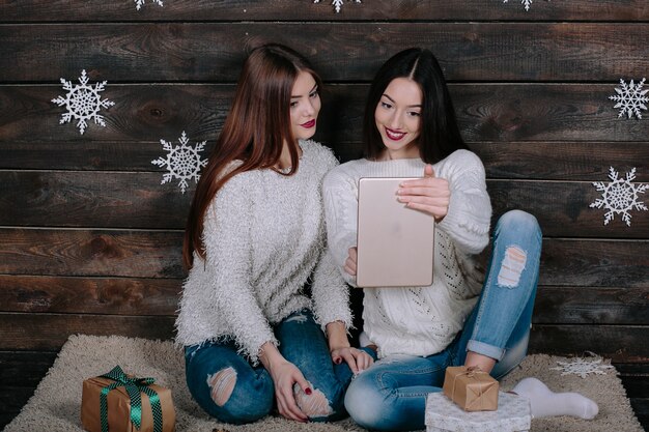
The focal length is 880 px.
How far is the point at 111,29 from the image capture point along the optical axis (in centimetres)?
229

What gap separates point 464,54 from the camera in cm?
225

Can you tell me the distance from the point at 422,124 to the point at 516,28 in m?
0.46

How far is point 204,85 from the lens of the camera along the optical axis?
2309mm

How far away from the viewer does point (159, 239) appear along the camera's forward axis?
2.41 m

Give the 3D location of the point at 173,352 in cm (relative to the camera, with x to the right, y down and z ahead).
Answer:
(-41, 37, 239)

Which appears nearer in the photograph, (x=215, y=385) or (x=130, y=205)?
(x=215, y=385)

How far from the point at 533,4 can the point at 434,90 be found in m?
0.45

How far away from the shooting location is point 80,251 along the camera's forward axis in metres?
2.42

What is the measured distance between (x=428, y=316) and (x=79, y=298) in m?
1.03

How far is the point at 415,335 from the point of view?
78.9 inches

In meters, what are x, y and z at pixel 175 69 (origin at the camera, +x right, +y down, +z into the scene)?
(-0.39, -0.38, 2.30)

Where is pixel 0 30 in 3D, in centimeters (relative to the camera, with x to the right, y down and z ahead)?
(-85, -49, 232)

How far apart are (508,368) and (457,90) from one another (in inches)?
28.8

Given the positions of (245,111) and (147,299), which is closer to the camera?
(245,111)

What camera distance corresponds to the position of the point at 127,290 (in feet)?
8.02

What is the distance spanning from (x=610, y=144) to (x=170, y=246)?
1202 millimetres

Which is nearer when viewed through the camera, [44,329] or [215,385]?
[215,385]

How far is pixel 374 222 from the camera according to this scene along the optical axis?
71.9 inches

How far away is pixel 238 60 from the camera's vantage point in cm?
228

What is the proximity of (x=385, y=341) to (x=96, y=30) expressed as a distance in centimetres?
110
